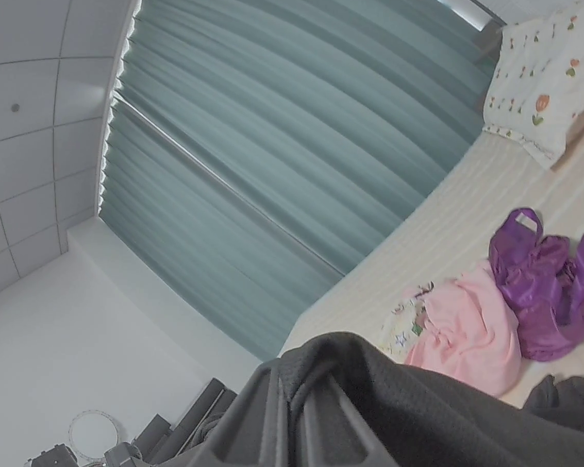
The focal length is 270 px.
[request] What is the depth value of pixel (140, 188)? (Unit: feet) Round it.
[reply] 8 ft
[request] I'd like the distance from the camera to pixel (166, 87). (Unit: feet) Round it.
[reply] 6 ft
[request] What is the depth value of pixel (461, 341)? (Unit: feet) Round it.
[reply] 1 ft
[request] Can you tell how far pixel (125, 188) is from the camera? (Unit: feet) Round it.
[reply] 8 ft
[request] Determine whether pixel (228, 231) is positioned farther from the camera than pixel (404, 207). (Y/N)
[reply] Y
